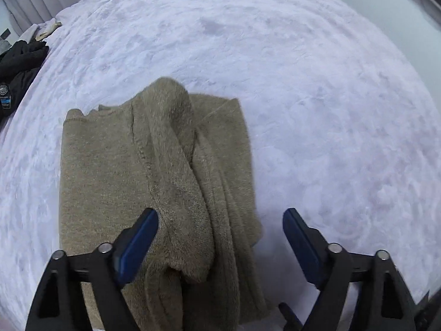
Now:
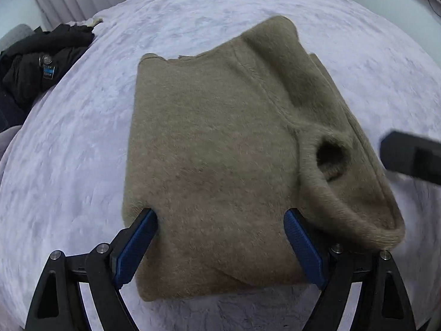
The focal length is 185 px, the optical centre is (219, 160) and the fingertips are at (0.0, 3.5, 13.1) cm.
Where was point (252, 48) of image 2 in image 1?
[146, 116]
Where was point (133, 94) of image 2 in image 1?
[61, 155]
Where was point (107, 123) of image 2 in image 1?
[50, 180]
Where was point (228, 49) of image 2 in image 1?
[129, 111]
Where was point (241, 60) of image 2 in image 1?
[135, 128]
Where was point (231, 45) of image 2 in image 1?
[132, 107]
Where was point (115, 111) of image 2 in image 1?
[54, 167]
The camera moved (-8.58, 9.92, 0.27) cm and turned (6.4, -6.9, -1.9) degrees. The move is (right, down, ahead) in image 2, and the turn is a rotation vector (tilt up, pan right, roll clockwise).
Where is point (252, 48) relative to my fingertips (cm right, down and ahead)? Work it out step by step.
In image 1: (146, 116)
Lens distortion: too large to triangulate
Depth ≈ 17.8 cm
Right of the camera ≈ 3.7 cm
Down from the camera ≈ -12.5 cm
Offset = (right, down, depth) - fingertips = (3.7, -12.5, 17.8) - (0.0, 3.5, 13.1) = (3.7, -16.0, 4.7) cm
Between the fingers? no
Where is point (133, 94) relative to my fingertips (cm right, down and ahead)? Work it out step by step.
In image 1: (61, 155)
Lens distortion: significant, but it mostly cancels in the depth
Corrected for the turn = (61, 155) rotated by (-6.4, 6.9, 1.9) degrees = (96, 171)
Parallax in y = 171 - 94 = 77 px
Pixels from centre = 171 - 160 = 11 px
Depth = (focal length * move down - pixels from centre * move ahead) / parallax = (185 * 9.92 - 11 * 0.27) / 77 = (1835.2 - 2.97) / 77 = 1832.23 / 77 = 23.8 cm
Right of the camera ≈ -12.6 cm
Down from the camera ≈ -9.7 cm
Offset = (right, down, depth) - fingertips = (-12.6, -9.7, 23.8) - (0.0, 3.5, 13.1) = (-12.6, -13.2, 10.7) cm
Between the fingers? no
